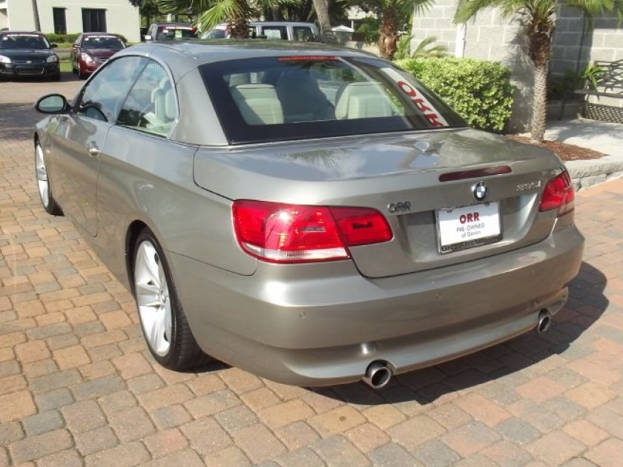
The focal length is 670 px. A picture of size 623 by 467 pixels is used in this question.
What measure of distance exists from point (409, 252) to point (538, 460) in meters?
1.03

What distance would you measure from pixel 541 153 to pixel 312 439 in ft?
5.74

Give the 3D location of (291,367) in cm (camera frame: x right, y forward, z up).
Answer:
(-8, 270, -54)

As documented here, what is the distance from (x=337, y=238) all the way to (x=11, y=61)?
20.4m

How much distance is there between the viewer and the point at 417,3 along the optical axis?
8.81m

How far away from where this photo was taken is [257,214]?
2646 mm

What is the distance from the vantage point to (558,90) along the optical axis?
11.0m

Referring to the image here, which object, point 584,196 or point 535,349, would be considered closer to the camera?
point 535,349

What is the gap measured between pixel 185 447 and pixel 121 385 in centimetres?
65

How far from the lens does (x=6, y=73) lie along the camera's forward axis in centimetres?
2023

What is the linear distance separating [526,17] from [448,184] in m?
6.91

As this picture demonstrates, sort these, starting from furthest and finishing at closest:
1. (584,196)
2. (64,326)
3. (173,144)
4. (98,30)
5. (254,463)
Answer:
(98,30)
(584,196)
(64,326)
(173,144)
(254,463)

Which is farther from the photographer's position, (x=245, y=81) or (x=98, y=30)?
(x=98, y=30)

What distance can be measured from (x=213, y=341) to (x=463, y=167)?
1339 mm

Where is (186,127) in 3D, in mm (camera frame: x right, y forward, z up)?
(-612, 3261, 521)

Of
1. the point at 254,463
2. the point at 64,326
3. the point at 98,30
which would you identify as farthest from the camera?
the point at 98,30

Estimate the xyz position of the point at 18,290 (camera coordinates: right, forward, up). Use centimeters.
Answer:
(-198, 450, -39)

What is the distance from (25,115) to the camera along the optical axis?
1311cm

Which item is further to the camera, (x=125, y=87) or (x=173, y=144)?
(x=125, y=87)

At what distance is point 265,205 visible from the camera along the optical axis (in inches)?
104

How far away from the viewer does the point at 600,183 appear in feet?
23.9

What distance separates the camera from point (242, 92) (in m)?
3.36

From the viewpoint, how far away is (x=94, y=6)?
52.6 metres
